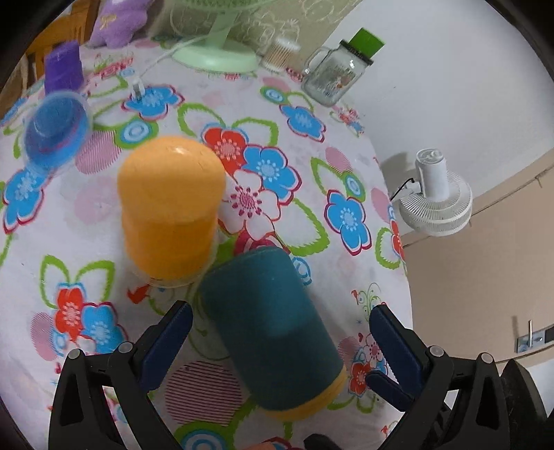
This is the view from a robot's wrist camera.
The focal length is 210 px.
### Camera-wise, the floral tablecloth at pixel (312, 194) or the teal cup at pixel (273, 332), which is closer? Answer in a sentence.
Between the floral tablecloth at pixel (312, 194) and the teal cup at pixel (273, 332), the one more in the foreground is the teal cup.

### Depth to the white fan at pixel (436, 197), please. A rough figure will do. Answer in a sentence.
From where the picture was taken, the white fan at pixel (436, 197) is about 0.53 meters away.

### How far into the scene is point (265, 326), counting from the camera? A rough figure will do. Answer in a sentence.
The camera is separated from point (265, 326) by 0.11 meters.

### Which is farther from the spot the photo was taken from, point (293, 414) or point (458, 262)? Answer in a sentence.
Checking point (293, 414) against point (458, 262), the farther from the camera turns out to be point (458, 262).

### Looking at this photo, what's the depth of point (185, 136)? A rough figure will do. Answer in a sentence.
Point (185, 136) appears at a camera distance of 0.18 meters.

